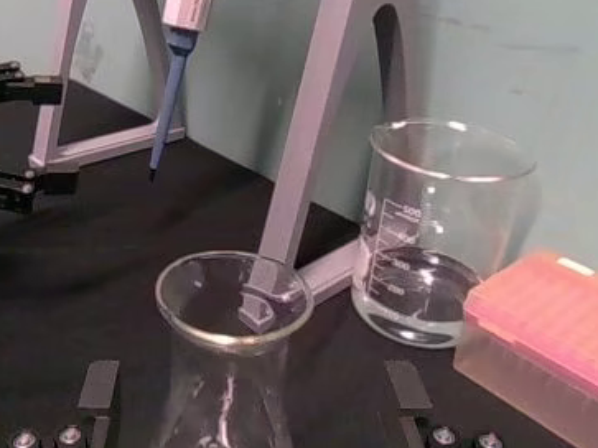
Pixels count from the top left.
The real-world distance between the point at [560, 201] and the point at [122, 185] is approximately 34.5 cm.
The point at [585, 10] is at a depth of 37.8 cm.
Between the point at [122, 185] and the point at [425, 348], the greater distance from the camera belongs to the point at [122, 185].
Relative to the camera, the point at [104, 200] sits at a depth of 53.1 cm.
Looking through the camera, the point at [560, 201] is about 42.5 cm away.
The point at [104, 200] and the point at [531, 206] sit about 32.5 cm from each other.
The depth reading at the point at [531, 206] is 44.0 cm.
